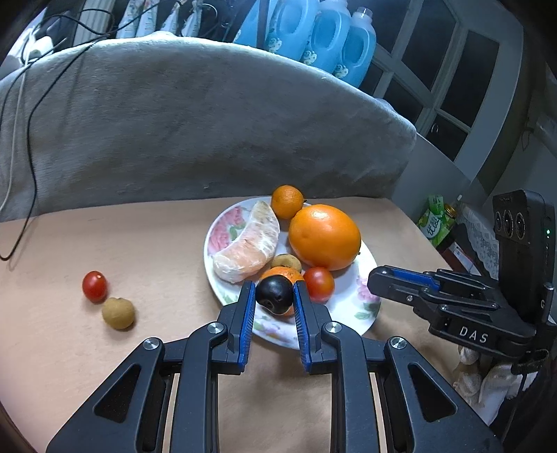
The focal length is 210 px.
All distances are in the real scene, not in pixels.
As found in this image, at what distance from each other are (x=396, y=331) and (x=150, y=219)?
298mm

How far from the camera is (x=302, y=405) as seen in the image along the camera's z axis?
0.400ft

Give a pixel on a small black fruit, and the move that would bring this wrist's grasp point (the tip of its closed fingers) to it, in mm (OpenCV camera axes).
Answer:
[274,295], offset (1, 0, -18)

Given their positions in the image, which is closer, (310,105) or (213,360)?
(213,360)

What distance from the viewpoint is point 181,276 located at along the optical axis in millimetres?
176

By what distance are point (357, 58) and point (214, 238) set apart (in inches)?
22.69

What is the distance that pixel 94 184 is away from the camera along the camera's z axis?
0.173m

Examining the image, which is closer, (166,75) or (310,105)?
(166,75)

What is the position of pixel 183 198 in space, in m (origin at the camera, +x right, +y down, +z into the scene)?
(-0.112, -0.040, 0.248)

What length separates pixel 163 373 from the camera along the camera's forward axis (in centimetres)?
6.2

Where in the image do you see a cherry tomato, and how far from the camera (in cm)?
[94, 285], 12.0 cm

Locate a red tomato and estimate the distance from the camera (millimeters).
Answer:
(319,282), 182 millimeters

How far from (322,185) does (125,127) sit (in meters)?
0.285

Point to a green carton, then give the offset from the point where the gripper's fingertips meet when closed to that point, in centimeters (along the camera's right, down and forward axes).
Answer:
(433, 218), offset (53.5, -7.7, 44.1)

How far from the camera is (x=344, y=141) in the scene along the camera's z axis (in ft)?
0.914

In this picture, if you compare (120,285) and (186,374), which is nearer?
(186,374)

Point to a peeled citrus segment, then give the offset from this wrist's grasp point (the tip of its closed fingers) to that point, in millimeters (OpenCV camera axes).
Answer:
(248,245), offset (-22, -22, 58)

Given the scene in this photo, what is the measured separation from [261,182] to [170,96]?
16.1 centimetres

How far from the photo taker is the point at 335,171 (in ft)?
1.040

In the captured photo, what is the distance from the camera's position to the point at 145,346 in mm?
62

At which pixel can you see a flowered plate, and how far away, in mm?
(362,306), 181 mm

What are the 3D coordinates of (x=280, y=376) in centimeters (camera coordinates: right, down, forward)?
(0.5, 11.1, 13.8)

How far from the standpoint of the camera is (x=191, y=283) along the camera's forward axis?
0.175 meters
